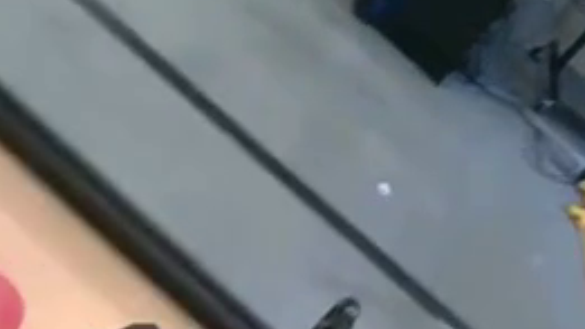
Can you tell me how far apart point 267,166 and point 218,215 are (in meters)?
0.266

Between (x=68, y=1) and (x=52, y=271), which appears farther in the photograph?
(x=68, y=1)

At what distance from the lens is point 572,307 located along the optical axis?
222.9 cm

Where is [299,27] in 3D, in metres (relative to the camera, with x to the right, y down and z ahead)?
(0.030, -0.448, 2.484)

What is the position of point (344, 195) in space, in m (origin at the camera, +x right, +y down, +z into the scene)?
(0.145, 0.088, 1.997)

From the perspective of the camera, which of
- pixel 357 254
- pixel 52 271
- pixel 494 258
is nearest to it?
pixel 52 271

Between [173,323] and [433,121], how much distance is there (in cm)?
223.9

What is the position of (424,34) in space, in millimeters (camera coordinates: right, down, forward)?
(494, -475, 2712)

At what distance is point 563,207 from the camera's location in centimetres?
266.8

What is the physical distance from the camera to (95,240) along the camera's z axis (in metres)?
0.415

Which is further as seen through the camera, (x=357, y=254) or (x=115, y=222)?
(x=357, y=254)

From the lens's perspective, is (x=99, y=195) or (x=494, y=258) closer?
(x=99, y=195)

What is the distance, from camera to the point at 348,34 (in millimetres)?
2643

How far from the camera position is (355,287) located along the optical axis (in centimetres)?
177.1

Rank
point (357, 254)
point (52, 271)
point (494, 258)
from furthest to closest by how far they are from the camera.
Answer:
point (494, 258), point (357, 254), point (52, 271)

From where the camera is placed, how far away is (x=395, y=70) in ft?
8.718

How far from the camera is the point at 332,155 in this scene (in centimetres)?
209.3

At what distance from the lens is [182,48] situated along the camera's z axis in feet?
6.766

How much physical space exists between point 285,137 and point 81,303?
1.660 metres

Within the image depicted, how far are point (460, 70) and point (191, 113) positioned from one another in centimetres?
140.7

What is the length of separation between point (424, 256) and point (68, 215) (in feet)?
5.518

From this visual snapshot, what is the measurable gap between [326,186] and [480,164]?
80.2cm

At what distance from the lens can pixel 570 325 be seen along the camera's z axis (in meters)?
2.162
